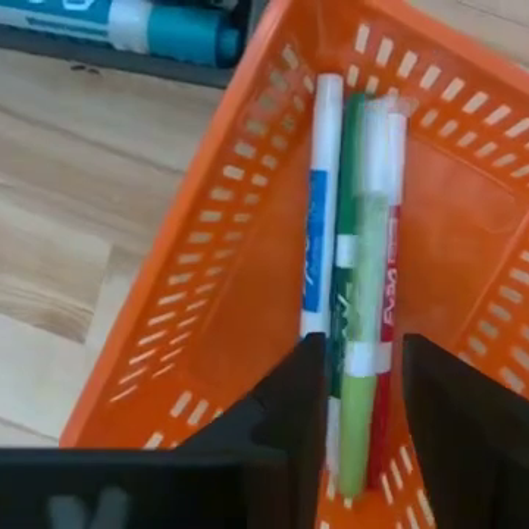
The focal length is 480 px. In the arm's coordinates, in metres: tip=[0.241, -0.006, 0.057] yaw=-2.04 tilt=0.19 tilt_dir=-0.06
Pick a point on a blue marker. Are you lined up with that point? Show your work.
Blue marker: at (185, 34)
Spot straight below the gripper: (362, 302)
Error right in the picture ≈ -0.058 m
Error up in the picture ≈ 0.083 m
Picture right, in the arm's axes = (cos(yaw), sin(yaw)) = (cos(-2.04), sin(-2.04)) = (-0.452, -0.892)
Picture up, in the arm's axes = (-sin(yaw), cos(yaw)) = (0.892, -0.452)
Move = error right * picture right + error up * picture up = -0.058 * (-0.452, -0.892) + 0.083 * (0.892, -0.452) = (0.100, 0.014) m
New position = tip + move = (0.241, -0.006) + (0.100, 0.014) = (0.341, 0.008) m
Distance to move = sqrt(0.100^2 + 0.014^2) = 0.101 m
Lined up (within 0.02 m)? 0.101 >= 0.02, so no
